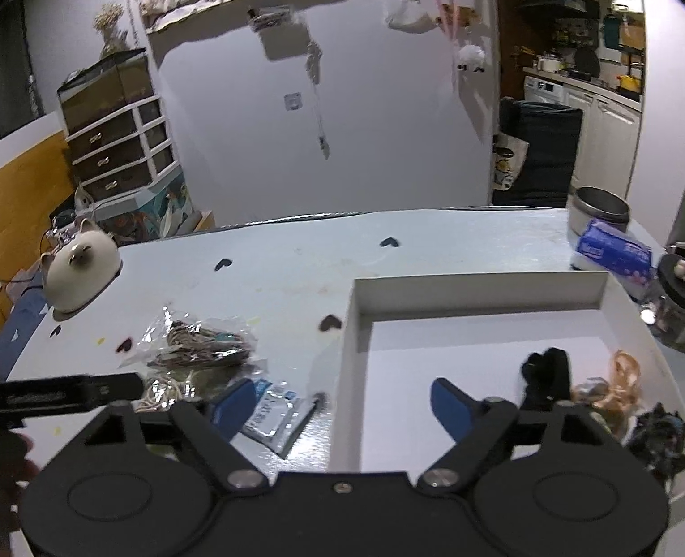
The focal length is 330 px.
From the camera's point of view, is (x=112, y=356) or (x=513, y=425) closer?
(x=513, y=425)

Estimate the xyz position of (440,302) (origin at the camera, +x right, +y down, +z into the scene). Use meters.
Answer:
(0.109, 0.026, 0.358)

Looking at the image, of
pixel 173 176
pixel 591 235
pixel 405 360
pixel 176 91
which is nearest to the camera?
pixel 405 360

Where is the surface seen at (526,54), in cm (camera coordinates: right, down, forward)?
(165.7, -208.0, 218.3)

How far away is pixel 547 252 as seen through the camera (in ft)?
1.412

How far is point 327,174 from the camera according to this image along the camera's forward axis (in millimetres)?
1147

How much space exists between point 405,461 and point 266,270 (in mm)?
328

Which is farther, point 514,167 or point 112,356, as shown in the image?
point 514,167

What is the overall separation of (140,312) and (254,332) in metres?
0.215

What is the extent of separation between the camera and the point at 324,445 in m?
0.264

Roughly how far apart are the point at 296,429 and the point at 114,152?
1069 mm

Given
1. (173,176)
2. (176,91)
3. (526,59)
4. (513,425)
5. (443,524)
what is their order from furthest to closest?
(526,59) → (173,176) → (176,91) → (513,425) → (443,524)

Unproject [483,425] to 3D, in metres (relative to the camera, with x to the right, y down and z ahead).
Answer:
(0.035, 0.036, 0.072)

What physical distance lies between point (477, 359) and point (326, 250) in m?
0.274

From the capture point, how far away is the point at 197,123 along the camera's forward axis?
3.375 feet

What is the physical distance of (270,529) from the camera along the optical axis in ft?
0.132

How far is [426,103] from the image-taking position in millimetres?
965

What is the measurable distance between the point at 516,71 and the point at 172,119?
118.31 inches

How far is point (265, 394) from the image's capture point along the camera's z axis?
0.300 m

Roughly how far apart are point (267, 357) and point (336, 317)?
9.1 centimetres

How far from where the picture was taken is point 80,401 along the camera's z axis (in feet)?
0.466

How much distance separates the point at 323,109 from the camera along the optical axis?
3.300 ft

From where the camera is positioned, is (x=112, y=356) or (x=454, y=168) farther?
(x=454, y=168)
